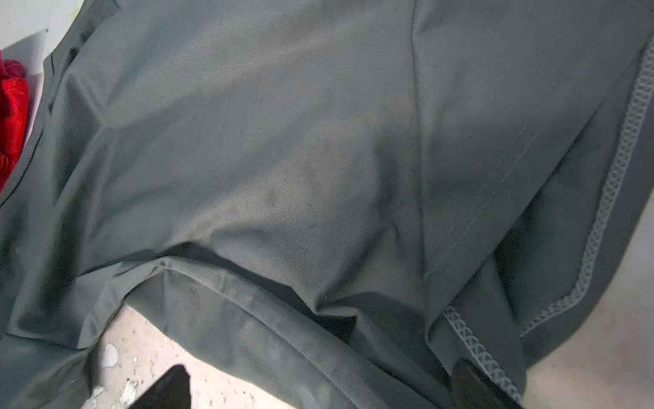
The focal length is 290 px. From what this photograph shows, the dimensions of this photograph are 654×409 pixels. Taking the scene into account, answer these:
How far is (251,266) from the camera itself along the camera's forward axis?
18.6 cm

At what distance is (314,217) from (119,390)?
0.672ft

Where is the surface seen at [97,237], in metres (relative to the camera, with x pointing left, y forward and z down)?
(0.206, 0.248, 0.028)

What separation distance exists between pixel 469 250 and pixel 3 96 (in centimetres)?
48.9

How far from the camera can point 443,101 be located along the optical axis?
16.1cm

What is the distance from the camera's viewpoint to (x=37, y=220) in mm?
276

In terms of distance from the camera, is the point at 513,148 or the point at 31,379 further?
the point at 31,379

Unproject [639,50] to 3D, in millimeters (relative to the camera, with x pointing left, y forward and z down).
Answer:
(-137, 134, -64)

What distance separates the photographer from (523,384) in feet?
0.387

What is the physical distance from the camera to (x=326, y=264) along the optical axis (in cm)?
16.9

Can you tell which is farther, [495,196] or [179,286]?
[179,286]

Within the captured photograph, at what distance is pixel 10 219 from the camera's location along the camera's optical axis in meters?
0.284

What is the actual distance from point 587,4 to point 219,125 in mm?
222

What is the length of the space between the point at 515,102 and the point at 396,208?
76 mm

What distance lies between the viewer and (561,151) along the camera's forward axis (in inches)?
5.38

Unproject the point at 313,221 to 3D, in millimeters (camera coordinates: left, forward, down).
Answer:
(8, 176, 10)

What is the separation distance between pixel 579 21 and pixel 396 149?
100mm

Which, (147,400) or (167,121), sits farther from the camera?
(167,121)

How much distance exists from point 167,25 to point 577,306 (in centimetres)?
33.2

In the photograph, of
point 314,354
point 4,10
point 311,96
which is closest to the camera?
point 314,354

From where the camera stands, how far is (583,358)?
124 millimetres

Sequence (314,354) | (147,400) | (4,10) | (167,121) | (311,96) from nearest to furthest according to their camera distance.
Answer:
(147,400)
(314,354)
(311,96)
(167,121)
(4,10)

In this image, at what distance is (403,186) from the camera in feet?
0.530
